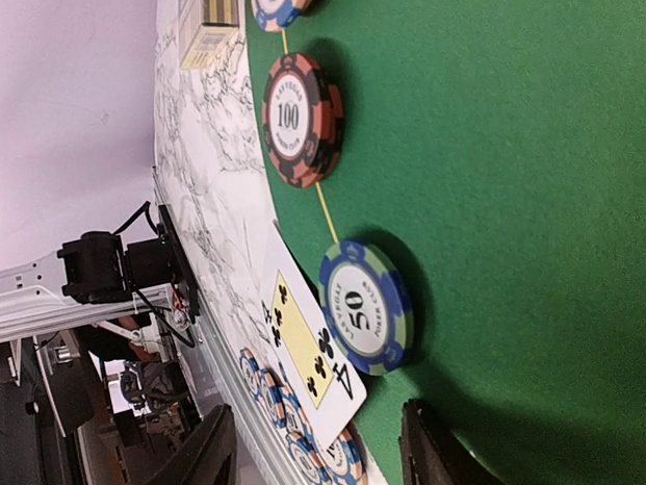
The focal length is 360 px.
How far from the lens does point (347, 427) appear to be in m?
0.13

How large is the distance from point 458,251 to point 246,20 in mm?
144

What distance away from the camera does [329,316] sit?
11.3cm

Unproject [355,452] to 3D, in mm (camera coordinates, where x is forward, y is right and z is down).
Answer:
(125, 13, 83)

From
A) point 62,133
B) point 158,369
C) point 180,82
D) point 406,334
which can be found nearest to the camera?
point 406,334

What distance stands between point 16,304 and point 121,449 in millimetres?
3211

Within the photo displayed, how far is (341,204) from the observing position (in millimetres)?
108

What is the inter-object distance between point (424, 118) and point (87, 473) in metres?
5.12

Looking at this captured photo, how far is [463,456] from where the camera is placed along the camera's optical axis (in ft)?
0.21

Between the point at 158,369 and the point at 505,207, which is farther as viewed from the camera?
the point at 158,369

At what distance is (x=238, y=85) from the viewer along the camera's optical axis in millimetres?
169

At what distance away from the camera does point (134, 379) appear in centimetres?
234.5

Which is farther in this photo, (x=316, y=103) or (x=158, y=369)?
(x=158, y=369)

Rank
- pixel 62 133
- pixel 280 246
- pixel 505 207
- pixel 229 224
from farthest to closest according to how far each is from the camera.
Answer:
pixel 62 133
pixel 229 224
pixel 280 246
pixel 505 207

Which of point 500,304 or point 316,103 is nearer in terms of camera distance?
point 500,304

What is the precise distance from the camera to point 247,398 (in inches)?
10.59

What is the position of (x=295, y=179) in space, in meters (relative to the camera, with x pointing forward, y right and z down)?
(0.115, -0.009, -0.020)

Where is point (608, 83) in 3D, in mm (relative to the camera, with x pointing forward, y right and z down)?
(40, 44, -24)

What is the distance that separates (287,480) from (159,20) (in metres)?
0.54

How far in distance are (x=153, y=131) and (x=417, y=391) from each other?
600 mm

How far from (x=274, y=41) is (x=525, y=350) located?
133 mm

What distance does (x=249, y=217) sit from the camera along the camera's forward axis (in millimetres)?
186

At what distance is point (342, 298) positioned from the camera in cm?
10.5
